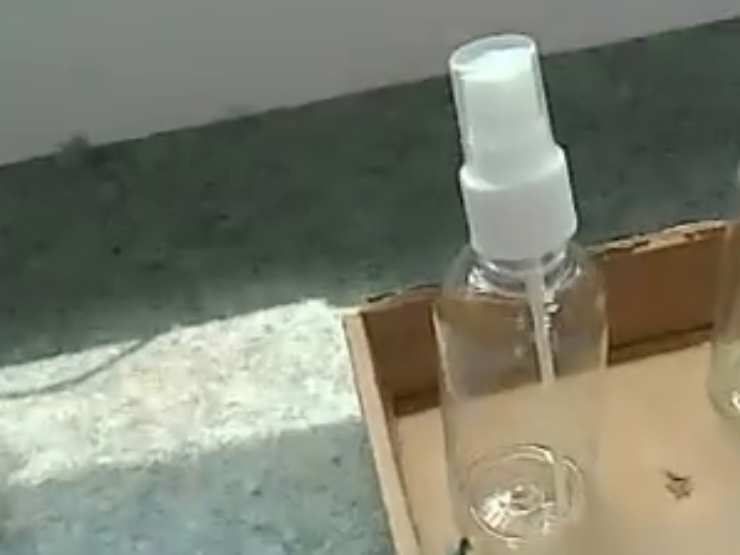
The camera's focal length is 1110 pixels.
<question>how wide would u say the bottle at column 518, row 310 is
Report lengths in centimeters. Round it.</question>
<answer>4 cm.</answer>
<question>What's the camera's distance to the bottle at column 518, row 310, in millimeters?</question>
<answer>248 mm.</answer>
